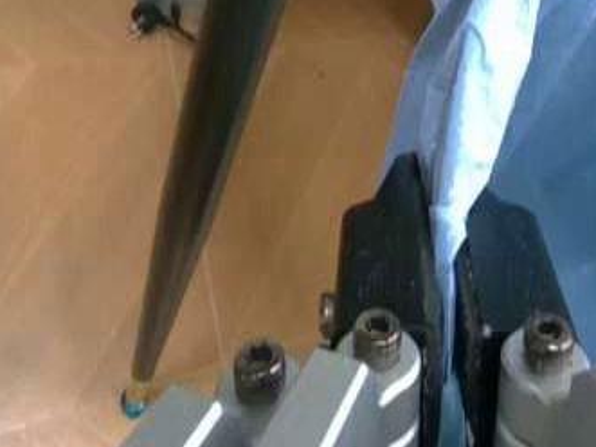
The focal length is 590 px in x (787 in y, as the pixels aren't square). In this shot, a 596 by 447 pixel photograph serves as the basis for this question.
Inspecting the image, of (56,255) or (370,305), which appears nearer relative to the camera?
(370,305)

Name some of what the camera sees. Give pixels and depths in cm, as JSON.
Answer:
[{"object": "black table leg", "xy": [215, 82], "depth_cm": 39.9}]

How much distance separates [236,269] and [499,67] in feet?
2.742

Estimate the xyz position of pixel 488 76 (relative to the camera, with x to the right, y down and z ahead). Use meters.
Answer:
(0.038, -0.022, 0.111)

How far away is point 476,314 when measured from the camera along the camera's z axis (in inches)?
3.72

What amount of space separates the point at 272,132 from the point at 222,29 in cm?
65.4

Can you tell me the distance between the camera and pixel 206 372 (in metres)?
0.859

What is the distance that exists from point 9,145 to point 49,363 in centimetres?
25.0

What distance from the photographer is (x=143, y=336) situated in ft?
2.227

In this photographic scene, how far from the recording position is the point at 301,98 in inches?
41.68

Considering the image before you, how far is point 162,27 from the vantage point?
40.37 inches

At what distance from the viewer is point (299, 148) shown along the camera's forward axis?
40.44 inches

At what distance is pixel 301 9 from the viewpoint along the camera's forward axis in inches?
43.91

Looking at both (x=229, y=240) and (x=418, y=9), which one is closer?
(x=229, y=240)

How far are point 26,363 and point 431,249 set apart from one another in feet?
2.688

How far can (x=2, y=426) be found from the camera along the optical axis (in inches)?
31.33

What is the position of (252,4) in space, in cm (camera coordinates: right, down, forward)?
(-2.6, -9.9, 35.3)

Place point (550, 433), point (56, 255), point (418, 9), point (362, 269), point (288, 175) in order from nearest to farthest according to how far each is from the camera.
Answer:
point (550, 433)
point (362, 269)
point (56, 255)
point (288, 175)
point (418, 9)
